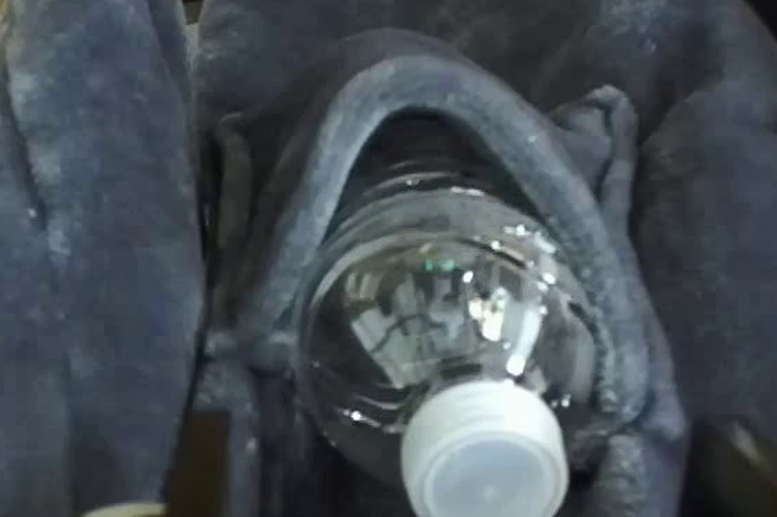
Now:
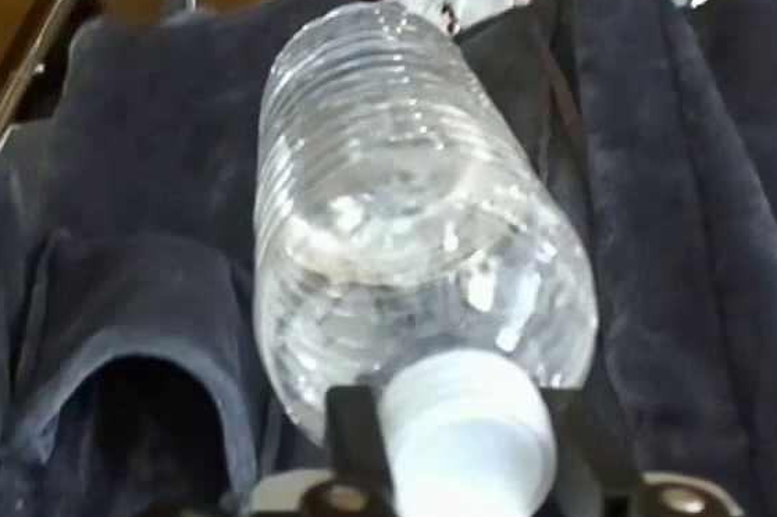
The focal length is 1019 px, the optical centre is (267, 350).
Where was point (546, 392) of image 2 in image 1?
moved
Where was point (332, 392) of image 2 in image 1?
moved
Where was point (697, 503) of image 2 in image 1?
on the gripper
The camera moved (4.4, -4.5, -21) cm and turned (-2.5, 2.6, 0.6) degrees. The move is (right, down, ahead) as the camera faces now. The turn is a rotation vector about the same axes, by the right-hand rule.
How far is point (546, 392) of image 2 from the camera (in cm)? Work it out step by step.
Same point in image 1: it moved, so can't triangulate
Depth by eye ≈ 16.7 cm
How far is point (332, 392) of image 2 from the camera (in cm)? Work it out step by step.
Same point in image 1: it moved, so can't triangulate
Depth by eye ≈ 16.4 cm
